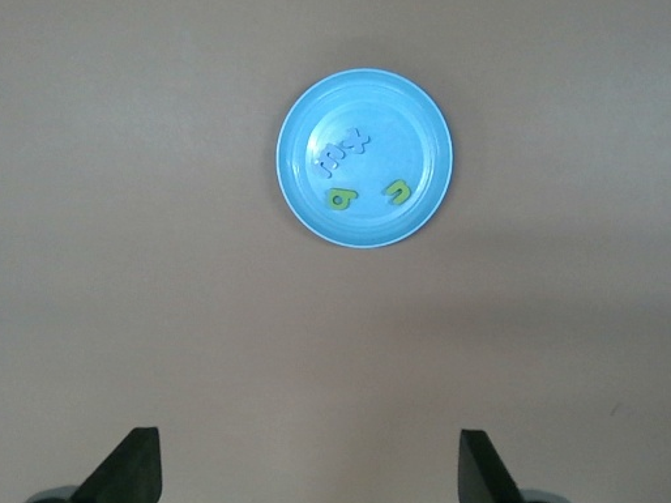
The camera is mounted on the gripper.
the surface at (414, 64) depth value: 0.582 meters
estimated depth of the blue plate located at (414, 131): 0.585 meters
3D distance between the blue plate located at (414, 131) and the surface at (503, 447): 0.420 meters
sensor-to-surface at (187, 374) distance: 0.649 meters
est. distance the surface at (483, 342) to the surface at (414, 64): 0.345 meters
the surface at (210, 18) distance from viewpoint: 0.581 meters
